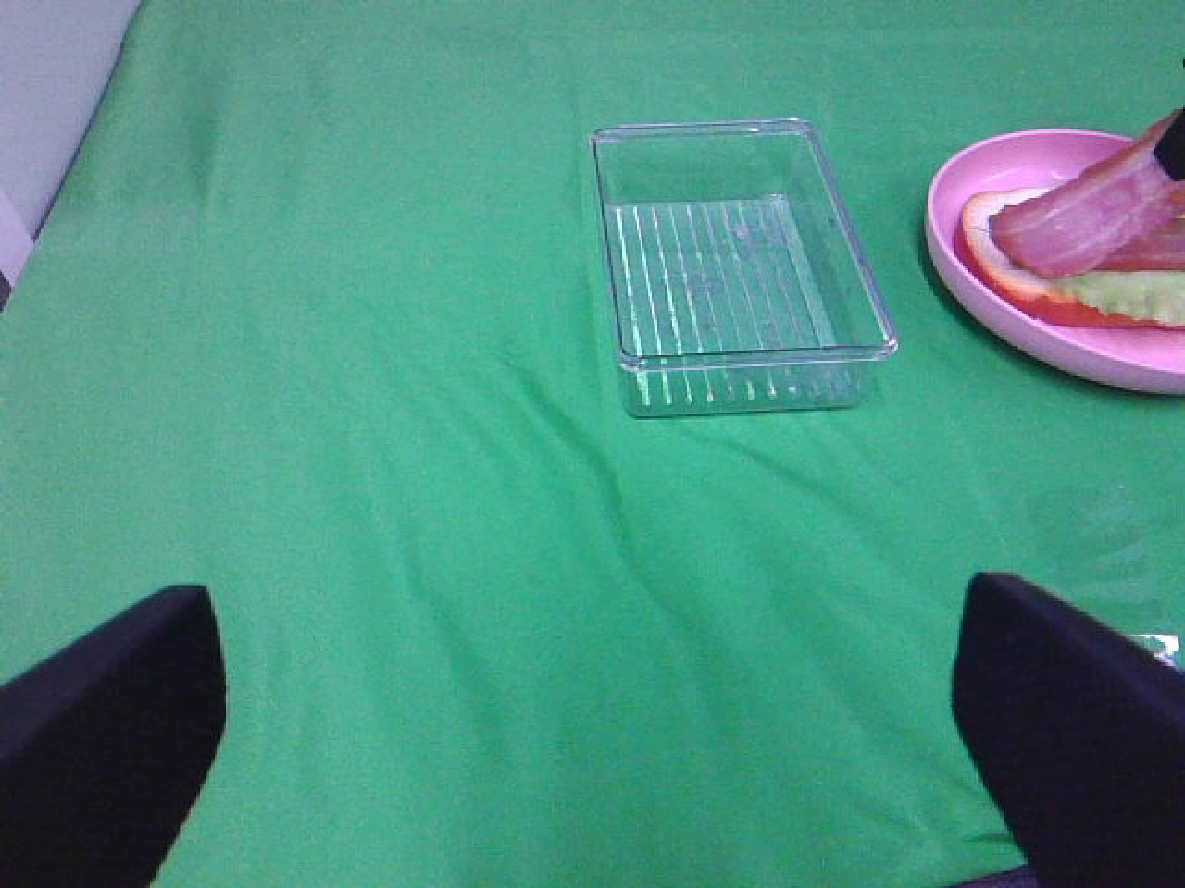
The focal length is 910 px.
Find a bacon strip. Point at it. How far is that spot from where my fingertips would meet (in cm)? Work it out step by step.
Where the fingertips would meet: pixel (588, 643), depth ≈ 12.1 cm
Bacon strip: pixel (1067, 230), depth ≈ 49.7 cm
Forward = object depth - fingertip depth = 49.7 - 12.1 = 37.6 cm
Right of the fingertips ≈ 25.8 cm
Down from the fingertips ≈ -12.5 cm
Total distance = √(forward² + right² + down²) = √(37.6² + 25.8² + (-12.5)²) = 47.3 cm
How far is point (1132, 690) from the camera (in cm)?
8.8
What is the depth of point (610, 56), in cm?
68.8
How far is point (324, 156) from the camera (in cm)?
60.4
